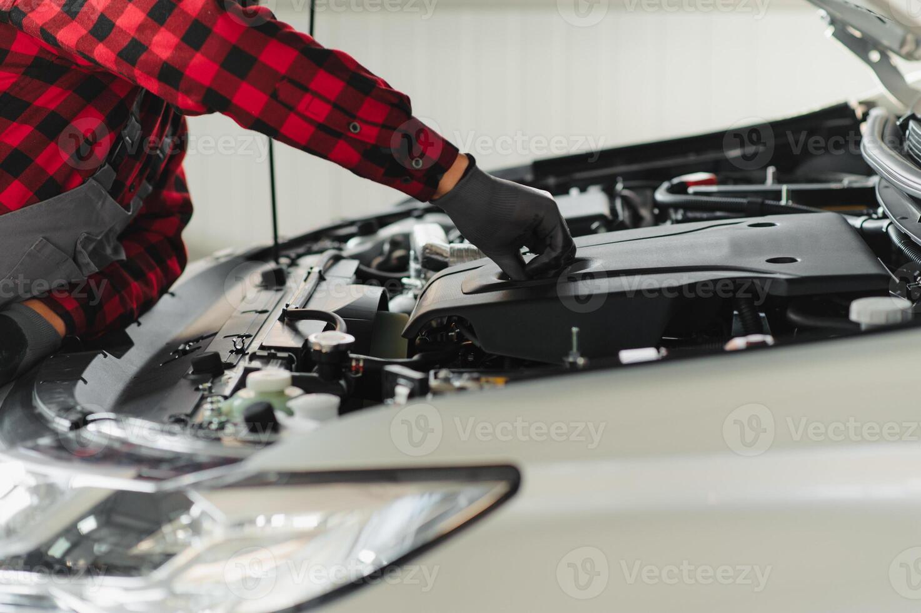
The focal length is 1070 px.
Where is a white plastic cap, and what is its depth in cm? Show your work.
Location: (880, 311)
Edges: (850, 313), (911, 309)
Apparent size = sqrt((911 - 850)**2 + (313 - 309)**2) = 61 px
Physical size ~ 5.8 cm
Distance from the camera = focal length * physical size / apparent size = 1070 * 5.8 / 61 = 101.7 cm
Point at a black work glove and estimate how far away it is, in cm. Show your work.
Location: (509, 224)
Edges: (454, 187), (570, 263)
Apparent size = sqrt((570 - 454)**2 + (263 - 187)**2) = 139 px
Physical size ~ 15.4 cm
Distance from the camera = focal length * physical size / apparent size = 1070 * 15.4 / 139 = 118.5 cm
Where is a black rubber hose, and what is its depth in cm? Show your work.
Location: (726, 202)
Edges: (655, 197), (823, 212)
Apparent size = sqrt((823 - 655)**2 + (212 - 197)**2) = 169 px
Physical size ~ 24.2 cm
Distance from the camera = focal length * physical size / apparent size = 1070 * 24.2 / 169 = 153.2 cm
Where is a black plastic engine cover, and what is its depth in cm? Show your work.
Location: (650, 283)
Edges: (407, 327), (864, 246)
Apparent size = sqrt((864 - 407)**2 + (327 - 246)**2) = 464 px
Physical size ~ 48.8 cm
Distance from the camera = focal length * physical size / apparent size = 1070 * 48.8 / 464 = 112.5 cm
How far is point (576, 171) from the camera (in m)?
1.997
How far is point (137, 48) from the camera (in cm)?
109.6
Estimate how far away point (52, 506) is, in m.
0.971
